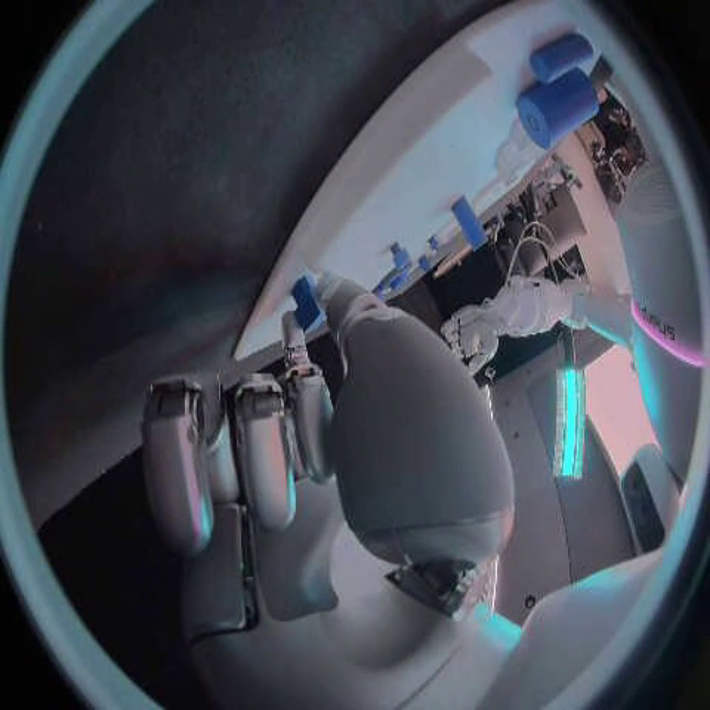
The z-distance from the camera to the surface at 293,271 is 11.2 centimetres.
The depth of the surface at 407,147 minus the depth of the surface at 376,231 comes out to -4.5 centimetres.
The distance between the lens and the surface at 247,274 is 9.3 centimetres.
